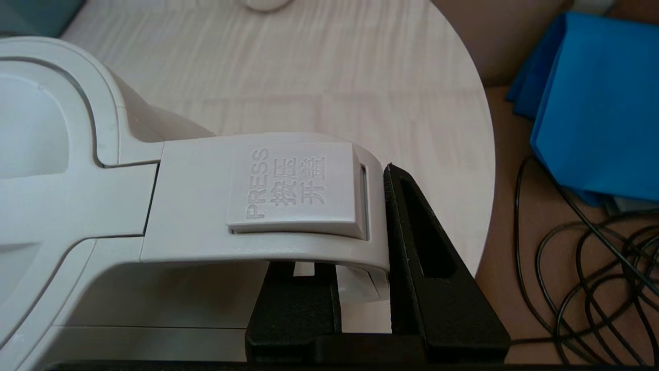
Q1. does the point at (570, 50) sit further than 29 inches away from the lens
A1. No

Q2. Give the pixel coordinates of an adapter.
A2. I don't see an adapter.

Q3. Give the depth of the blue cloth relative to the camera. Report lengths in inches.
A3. 17.8 inches or so.

